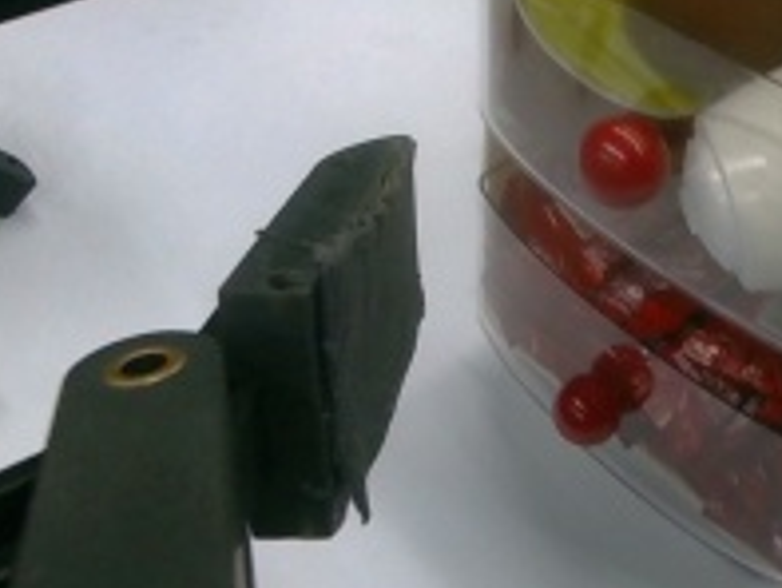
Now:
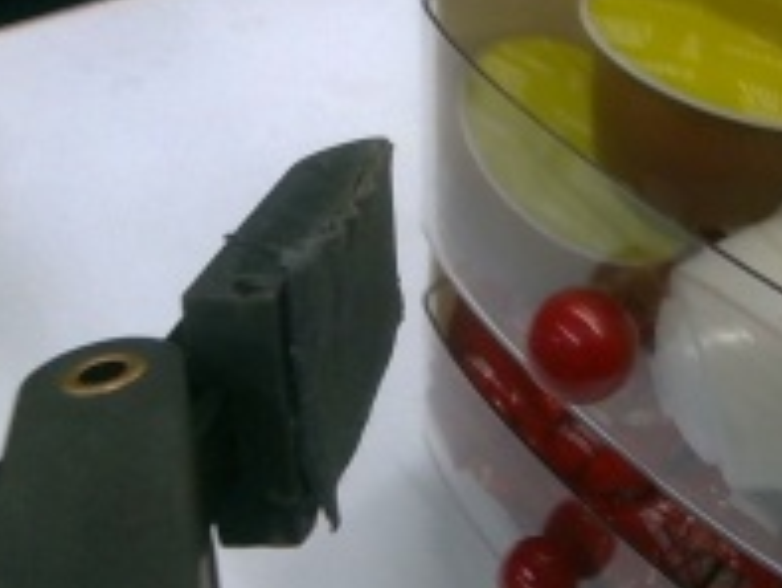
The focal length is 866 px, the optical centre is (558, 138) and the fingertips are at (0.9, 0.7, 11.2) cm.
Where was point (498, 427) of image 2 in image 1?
[554, 288]
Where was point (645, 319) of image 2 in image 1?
[675, 152]
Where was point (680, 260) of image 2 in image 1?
[705, 106]
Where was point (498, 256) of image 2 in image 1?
[550, 121]
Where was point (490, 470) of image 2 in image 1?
[540, 339]
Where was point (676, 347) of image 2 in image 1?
[702, 171]
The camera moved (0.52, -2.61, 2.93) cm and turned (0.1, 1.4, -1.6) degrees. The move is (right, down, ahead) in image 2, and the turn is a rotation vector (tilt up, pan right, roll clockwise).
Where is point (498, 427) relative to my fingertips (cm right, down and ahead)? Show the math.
In image 1: (554, 288)
Lens distortion: small
Corrected for the turn = (554, 288) rotated by (-0.1, -1.4, 1.6) degrees = (529, 289)
Parallax in y = 289 − 427 = -138 px
Pixels from centre = 289 − 138 = 151 px
Depth = (focal length × move down − pixels from centre × move ahead) ÷ parallax = (866 × (-2.61) − 151 × 2.93) ÷ (-138) = (-2260.26 − 442.43) ÷ (-138) = -2702.69 ÷ (-138) = 19.6 cm
Right of the camera = (x − centre x) × depth ÷ focal length = (498 − 558) × 19.6 ÷ 866 = -1.4 cm
Down from the camera = (y − centre y) × depth ÷ focal length = (427 − 138) × 19.6 ÷ 866 = 6.5 cm
From the fingertips = (right, down, depth) − fingertips = (-1.4, 6.5, 19.6) − (0.9, 0.7, 11.2) = (-2.3, 5.8, 8.4) cm
Between the fingers? no
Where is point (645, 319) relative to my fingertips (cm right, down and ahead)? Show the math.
In image 1: (675, 152)
Lens distortion: small
Corrected for the turn = (675, 152) rotated by (-0.1, -1.4, 1.6) degrees = (653, 156)
Parallax in y = 156 − 319 = -163 px
Pixels from centre = 156 − 138 = 18 px
Depth = (focal length × move down − pixels from centre × move ahead) ÷ parallax = (866 × (-2.61) − 18 × 2.93) ÷ (-163) = (-2260.26 − 52.74) ÷ (-163) = -2313 ÷ (-163) = 14.2 cm
Right of the camera = (x − centre x) × depth ÷ focal length = (645 − 558) × 14.2 ÷ 866 = 1.4 cm
Down from the camera = (y − centre y) × depth ÷ focal length = (319 − 138) × 14.2 ÷ 866 = 3.0 cm
From the fingertips = (right, down, depth) − fingertips = (1.4, 3.0, 14.2) − (0.9, 0.7, 11.2) = (0.5, 2.3, 3.0) cm
Between the fingers? no
